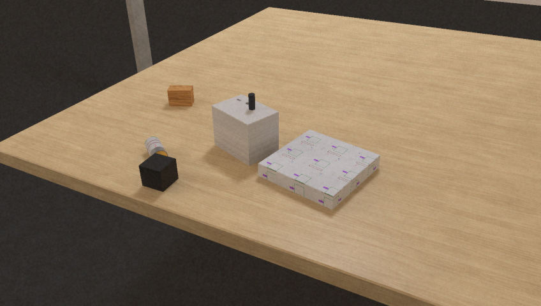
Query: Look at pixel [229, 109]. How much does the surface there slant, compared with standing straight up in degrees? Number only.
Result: 90
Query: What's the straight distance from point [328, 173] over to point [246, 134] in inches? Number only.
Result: 6
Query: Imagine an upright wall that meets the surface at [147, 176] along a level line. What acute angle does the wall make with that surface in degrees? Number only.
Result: 0
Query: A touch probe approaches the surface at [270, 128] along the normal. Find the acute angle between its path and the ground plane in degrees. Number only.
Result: 0
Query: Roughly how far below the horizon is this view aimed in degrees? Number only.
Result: 32
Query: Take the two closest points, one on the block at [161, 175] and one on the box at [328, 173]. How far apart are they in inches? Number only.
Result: 5
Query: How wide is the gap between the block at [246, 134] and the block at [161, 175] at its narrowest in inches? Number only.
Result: 4
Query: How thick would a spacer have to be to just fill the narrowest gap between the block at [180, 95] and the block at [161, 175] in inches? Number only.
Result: 9
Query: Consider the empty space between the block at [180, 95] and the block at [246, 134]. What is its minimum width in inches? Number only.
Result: 6
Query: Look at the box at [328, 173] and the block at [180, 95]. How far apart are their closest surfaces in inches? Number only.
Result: 10
